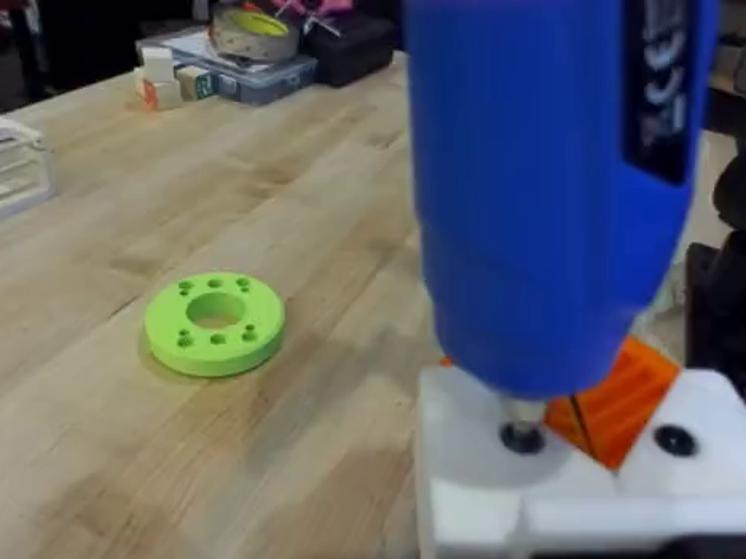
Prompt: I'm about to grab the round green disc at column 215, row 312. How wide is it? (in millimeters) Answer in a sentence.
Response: The span of the round green disc at column 215, row 312 from edge to edge is 84 mm.

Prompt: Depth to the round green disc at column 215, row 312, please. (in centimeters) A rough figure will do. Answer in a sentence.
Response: From the viewpoint of this photo, the round green disc at column 215, row 312 is 40 cm away.

